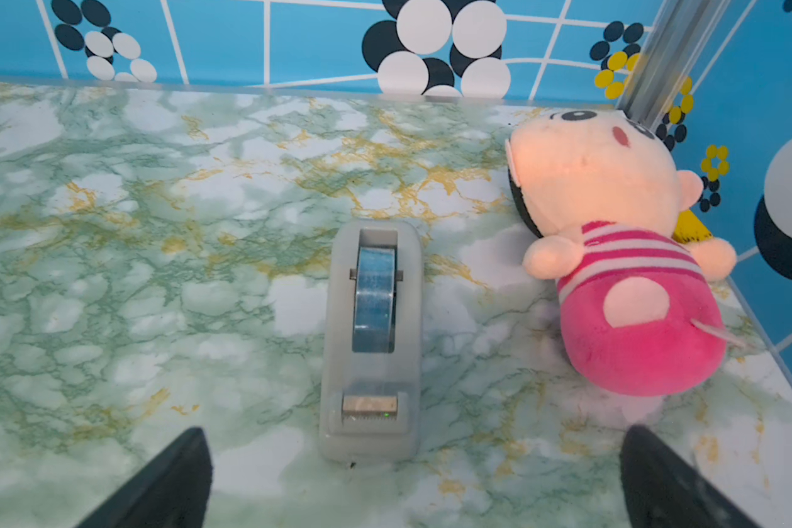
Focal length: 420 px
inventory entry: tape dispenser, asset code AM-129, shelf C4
Grasp planning: width of the tape dispenser near <372, 338>? Approximately 2.0 inches.
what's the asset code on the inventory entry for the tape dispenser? AM-129
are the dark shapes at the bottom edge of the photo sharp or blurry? blurry, out of focus
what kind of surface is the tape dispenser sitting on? it's on a green and white marble-look surface with some yellowish veins.
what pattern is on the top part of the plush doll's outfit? pink and whitish stripes
